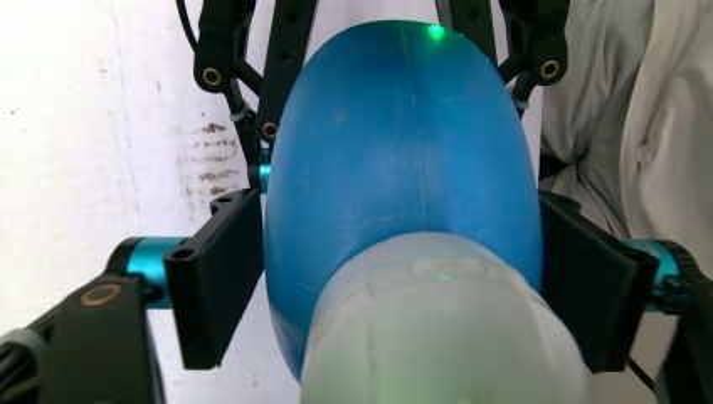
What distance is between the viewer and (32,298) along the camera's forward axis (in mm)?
275

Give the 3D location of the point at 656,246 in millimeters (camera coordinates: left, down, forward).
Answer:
(-70, 11, 83)

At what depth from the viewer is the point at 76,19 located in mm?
251

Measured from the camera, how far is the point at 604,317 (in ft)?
0.238

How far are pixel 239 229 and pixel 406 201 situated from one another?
4.7 centimetres

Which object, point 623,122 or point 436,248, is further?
point 623,122

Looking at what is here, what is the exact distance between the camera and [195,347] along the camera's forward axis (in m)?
0.077

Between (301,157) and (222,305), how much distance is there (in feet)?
0.126

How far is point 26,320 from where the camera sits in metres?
0.277

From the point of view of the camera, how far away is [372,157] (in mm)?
70

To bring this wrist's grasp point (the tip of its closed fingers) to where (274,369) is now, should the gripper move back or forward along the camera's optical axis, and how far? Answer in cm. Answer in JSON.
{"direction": "forward", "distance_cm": 17.5}

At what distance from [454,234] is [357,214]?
19 mm

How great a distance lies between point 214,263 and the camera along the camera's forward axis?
0.258 ft

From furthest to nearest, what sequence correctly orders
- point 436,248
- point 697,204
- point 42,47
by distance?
point 697,204 > point 42,47 > point 436,248

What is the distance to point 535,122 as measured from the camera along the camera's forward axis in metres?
0.266

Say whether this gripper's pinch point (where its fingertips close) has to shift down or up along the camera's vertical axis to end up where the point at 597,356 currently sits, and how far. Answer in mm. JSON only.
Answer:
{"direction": "down", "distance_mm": 25}

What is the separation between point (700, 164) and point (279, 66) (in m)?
0.394

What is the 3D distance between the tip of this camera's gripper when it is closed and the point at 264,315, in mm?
205

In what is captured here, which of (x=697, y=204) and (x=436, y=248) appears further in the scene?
(x=697, y=204)

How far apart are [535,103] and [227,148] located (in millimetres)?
226

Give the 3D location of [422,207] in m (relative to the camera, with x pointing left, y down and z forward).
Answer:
(-0.013, 0.001, 0.068)

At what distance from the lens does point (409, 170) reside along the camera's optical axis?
6.9cm

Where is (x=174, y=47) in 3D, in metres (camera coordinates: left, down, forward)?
(0.127, -0.107, 0.254)

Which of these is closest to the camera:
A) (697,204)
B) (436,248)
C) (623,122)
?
(436,248)

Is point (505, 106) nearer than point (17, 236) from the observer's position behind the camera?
Yes

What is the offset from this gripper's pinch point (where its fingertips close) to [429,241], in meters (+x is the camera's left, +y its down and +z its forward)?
(-0.002, 0.000, -0.049)

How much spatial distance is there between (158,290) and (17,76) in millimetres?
285
